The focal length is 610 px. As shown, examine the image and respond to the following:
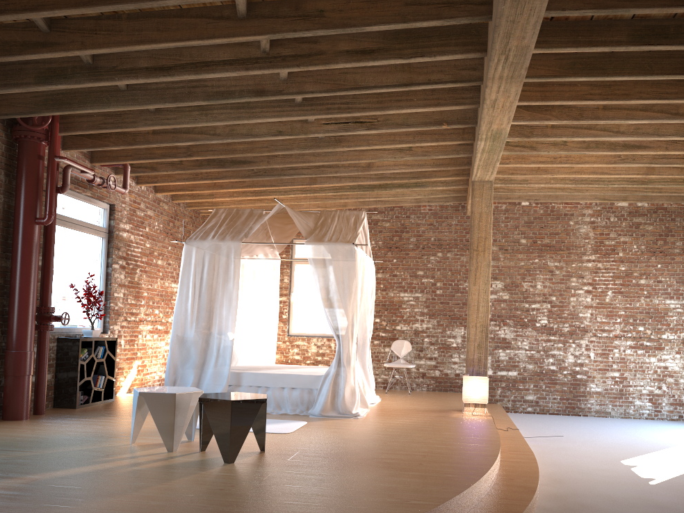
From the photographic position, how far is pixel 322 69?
5.43m

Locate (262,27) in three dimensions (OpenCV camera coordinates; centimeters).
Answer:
(-61, -173, 485)

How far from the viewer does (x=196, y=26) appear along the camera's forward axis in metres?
4.94

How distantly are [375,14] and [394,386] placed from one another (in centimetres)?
732

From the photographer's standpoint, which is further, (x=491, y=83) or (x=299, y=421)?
(x=299, y=421)

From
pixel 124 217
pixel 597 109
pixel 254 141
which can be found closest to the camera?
pixel 597 109

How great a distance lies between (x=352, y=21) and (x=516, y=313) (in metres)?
7.06

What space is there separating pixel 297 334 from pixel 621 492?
22.7 feet

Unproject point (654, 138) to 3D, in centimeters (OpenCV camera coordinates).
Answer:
(362, -137, 708)

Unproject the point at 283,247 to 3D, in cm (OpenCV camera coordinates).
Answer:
(-88, -14, 940)

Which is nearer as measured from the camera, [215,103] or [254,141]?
[215,103]

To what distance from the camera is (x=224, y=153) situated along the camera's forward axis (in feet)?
26.1

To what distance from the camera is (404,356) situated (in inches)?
424

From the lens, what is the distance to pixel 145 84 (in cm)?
628

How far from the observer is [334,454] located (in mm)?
5102

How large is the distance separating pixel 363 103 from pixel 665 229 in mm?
6604

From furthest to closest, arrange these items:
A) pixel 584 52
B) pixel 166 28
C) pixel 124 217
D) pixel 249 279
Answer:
pixel 249 279 → pixel 124 217 → pixel 584 52 → pixel 166 28

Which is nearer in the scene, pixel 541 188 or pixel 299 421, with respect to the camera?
pixel 299 421

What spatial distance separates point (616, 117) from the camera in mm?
6591

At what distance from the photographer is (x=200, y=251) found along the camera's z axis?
7.87 meters

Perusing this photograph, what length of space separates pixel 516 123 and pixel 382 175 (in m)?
2.88

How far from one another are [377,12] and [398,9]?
156 millimetres

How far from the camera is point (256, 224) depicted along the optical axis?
828cm
